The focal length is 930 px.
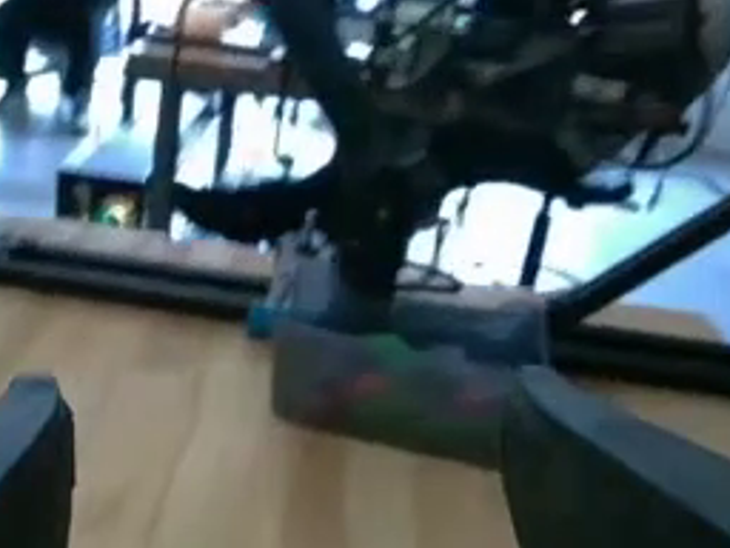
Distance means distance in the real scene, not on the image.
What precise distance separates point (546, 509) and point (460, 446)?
0.593 m

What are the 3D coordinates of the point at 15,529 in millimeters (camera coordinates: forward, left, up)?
(77, 31, -22)

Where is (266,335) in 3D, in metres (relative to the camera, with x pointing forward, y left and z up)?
(0.816, 0.089, -0.054)

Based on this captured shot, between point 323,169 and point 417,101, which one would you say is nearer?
point 417,101

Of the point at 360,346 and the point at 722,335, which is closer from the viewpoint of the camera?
the point at 360,346

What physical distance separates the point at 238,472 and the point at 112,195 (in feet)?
6.310

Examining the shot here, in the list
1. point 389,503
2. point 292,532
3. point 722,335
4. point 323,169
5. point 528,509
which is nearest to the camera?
point 528,509

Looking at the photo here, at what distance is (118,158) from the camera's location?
2591 millimetres

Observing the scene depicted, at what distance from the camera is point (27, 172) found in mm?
3843

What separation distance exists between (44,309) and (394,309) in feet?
1.009

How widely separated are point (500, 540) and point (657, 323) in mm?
415

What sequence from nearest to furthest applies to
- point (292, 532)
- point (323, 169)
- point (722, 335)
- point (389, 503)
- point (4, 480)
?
point (4, 480), point (292, 532), point (389, 503), point (323, 169), point (722, 335)

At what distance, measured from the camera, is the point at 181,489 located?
592 mm

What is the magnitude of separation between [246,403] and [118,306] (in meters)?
0.189

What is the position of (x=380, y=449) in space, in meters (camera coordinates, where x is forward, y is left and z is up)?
(0.680, -0.008, -0.126)

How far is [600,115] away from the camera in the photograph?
2.072ft

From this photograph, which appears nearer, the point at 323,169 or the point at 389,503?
the point at 389,503

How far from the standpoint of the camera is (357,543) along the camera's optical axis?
57.8 cm

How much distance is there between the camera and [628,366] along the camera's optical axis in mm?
849

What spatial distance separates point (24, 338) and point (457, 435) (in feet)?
1.175

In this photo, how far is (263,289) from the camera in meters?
0.876

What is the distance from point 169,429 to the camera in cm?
65.3

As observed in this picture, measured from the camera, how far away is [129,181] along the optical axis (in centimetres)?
240.9
